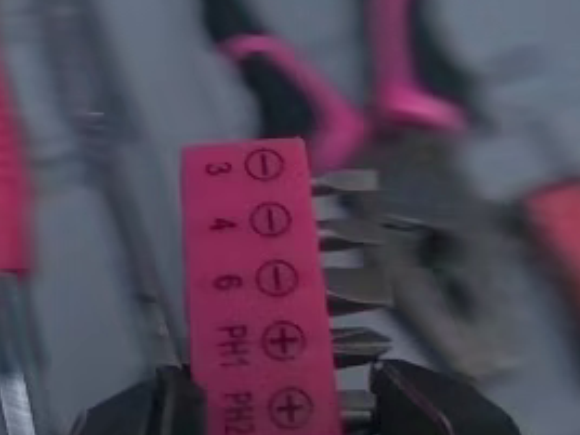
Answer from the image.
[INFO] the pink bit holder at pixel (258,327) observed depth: 0.098 m
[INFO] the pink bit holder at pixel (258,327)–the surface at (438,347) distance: 0.074 m
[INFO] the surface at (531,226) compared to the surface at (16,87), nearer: the surface at (531,226)
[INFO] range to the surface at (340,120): 0.190 m
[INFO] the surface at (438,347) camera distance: 0.163 m
